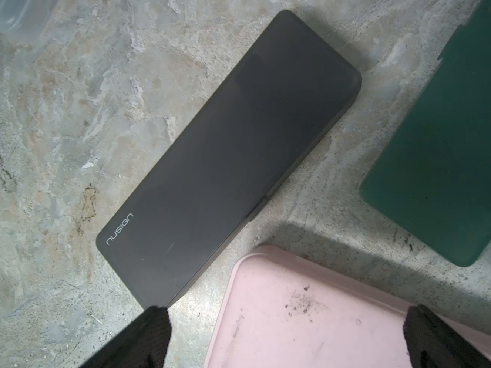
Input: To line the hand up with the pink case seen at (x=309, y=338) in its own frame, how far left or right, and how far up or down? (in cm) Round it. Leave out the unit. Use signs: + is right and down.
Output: [2, 5]
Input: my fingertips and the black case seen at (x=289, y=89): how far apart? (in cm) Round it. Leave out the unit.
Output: 12
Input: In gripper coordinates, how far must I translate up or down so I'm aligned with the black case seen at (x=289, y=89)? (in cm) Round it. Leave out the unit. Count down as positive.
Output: -6
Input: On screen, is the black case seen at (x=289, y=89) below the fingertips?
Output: no
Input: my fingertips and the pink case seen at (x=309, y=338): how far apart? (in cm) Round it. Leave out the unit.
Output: 6
